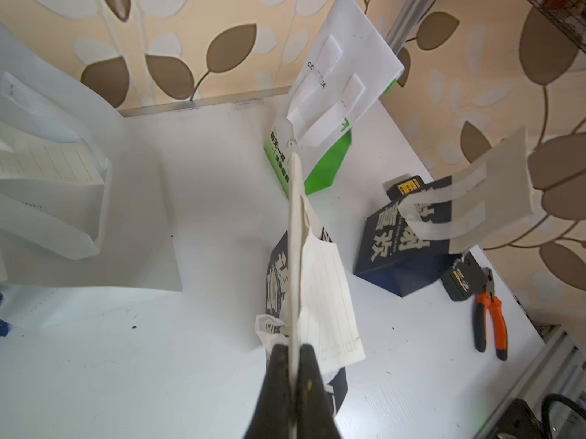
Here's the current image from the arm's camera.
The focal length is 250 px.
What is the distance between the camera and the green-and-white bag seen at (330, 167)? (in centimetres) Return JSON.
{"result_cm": 41.7}
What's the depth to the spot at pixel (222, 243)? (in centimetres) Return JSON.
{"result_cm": 39.7}
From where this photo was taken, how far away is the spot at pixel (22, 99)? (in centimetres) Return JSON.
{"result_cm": 21.6}
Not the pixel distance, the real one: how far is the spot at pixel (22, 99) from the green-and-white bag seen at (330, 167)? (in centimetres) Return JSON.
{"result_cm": 36.3}
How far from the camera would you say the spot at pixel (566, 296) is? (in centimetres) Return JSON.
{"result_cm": 50.7}
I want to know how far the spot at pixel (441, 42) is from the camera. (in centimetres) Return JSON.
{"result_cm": 56.2}
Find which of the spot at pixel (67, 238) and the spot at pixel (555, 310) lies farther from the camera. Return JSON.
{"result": "spot at pixel (555, 310)"}
